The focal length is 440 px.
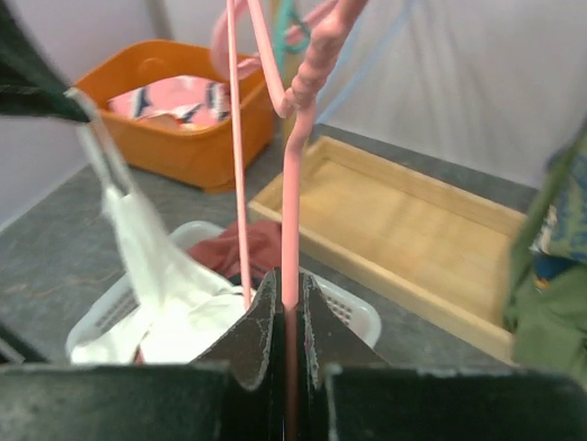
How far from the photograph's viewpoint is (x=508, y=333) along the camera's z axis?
58.0 centimetres

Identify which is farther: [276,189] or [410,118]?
[410,118]

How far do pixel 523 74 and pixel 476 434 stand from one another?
814mm

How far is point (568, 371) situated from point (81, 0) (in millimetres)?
1070

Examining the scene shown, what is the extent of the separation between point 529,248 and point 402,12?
45.0cm

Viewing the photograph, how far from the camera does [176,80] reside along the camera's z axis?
3.103ft

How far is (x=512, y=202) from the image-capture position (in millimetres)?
804

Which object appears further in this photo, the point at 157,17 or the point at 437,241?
the point at 157,17

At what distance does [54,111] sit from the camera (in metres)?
0.341

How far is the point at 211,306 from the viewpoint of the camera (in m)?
0.509

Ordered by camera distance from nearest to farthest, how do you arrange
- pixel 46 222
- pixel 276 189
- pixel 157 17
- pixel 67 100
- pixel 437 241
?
pixel 67 100 < pixel 437 241 < pixel 276 189 < pixel 46 222 < pixel 157 17

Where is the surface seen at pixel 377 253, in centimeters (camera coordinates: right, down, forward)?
(14.3, 5.5, 74.5)

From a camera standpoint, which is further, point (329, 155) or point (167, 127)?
point (329, 155)

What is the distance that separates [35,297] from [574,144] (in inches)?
33.88

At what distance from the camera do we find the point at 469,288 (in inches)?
26.97

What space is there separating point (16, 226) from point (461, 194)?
85.5 cm

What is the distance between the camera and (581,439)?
0.102ft

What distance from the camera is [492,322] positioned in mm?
643

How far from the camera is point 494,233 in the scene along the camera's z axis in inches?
29.54

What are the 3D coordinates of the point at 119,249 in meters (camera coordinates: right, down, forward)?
(-0.320, 0.054, 0.807)

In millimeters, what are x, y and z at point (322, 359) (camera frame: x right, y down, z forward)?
(5, 24, 75)

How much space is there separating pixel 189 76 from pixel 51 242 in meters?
0.441

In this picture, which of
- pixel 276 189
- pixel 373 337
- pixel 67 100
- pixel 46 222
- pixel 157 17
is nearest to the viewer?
pixel 67 100
